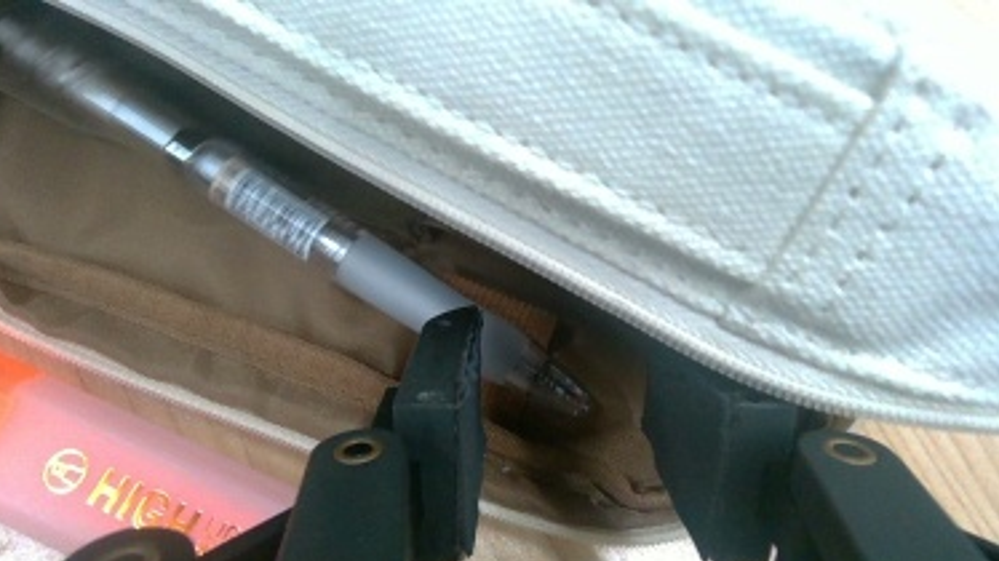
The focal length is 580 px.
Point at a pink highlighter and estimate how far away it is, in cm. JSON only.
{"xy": [76, 474], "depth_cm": 10.1}
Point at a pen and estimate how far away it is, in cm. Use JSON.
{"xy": [89, 84], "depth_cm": 11.3}
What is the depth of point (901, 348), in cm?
6.0
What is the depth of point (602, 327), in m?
0.107
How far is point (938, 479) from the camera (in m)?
0.130
